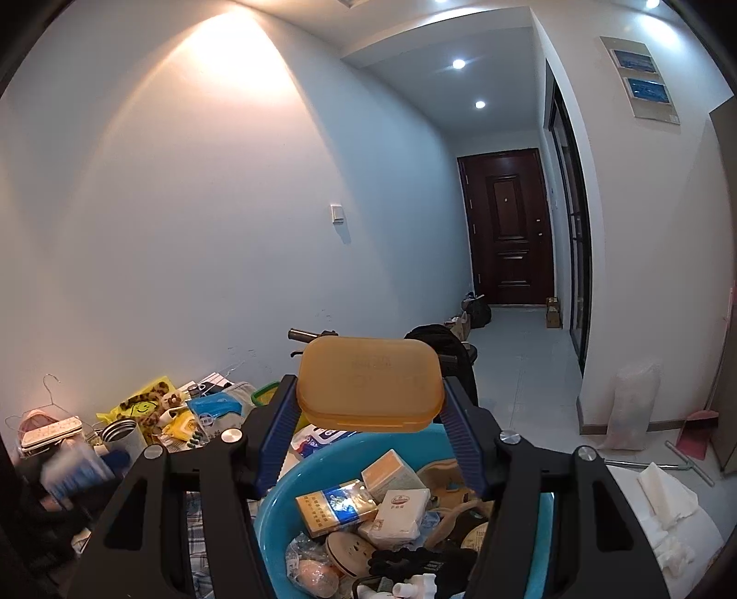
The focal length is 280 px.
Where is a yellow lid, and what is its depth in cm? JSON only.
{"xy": [354, 383], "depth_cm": 11.5}
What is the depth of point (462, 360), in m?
1.115
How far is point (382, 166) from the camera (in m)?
1.739
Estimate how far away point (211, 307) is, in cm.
82.0
